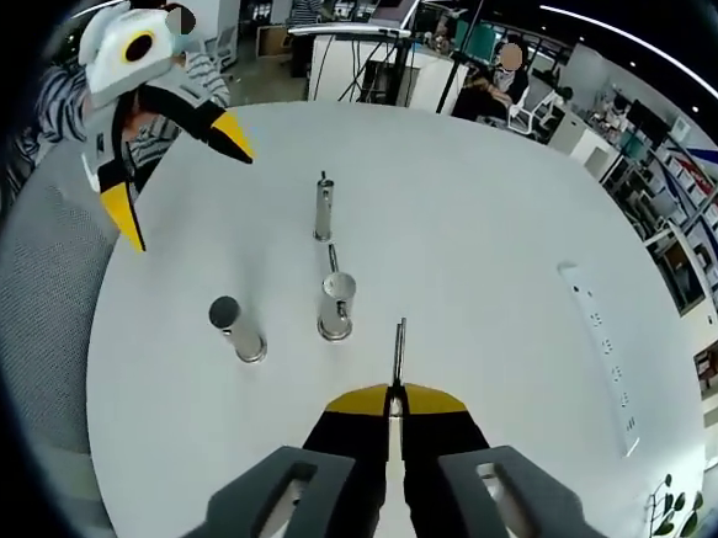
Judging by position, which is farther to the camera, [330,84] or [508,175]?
[330,84]

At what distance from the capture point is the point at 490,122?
177.4 cm

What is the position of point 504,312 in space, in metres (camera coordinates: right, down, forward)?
(0.144, 0.043, 0.229)

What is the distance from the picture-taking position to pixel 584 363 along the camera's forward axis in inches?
7.88

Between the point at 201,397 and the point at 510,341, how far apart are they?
0.270 meters

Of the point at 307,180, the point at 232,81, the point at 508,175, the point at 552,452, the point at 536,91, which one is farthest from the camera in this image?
the point at 232,81

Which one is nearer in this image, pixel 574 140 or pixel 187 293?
pixel 187 293

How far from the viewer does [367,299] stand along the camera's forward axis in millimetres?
219

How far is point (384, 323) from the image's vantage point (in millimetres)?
209

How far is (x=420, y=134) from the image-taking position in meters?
0.420

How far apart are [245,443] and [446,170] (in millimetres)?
407

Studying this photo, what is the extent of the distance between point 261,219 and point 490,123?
7.491 ft

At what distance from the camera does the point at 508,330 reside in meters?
0.217

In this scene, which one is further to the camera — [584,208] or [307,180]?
[584,208]

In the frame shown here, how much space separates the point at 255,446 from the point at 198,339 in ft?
0.307

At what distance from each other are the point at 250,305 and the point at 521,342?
9.81 inches

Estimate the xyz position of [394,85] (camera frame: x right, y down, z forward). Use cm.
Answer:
(9.8, -57.6, 66.7)

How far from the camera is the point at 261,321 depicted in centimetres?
19.5

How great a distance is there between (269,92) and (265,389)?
3077 mm

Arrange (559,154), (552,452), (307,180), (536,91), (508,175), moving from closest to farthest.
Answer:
(552,452), (307,180), (508,175), (559,154), (536,91)

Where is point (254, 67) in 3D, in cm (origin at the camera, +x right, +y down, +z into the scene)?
(-179.3, -325.0, 303.8)

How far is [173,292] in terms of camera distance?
19.4cm

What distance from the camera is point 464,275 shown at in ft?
0.814
